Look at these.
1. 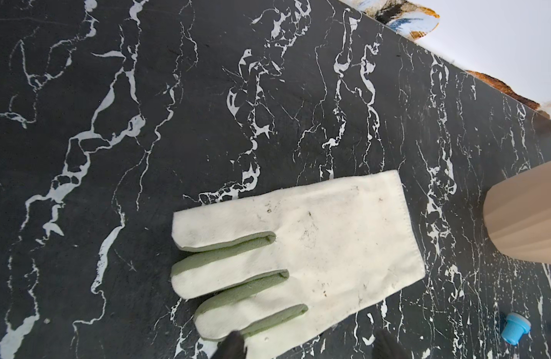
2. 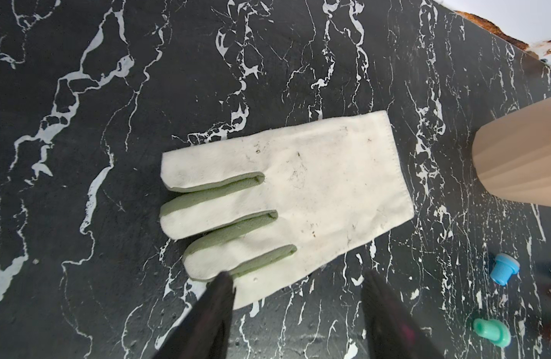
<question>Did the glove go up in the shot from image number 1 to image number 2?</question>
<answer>yes</answer>
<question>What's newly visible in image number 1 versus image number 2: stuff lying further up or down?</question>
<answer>up</answer>
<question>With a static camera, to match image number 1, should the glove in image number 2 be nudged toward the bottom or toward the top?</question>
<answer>toward the bottom</answer>
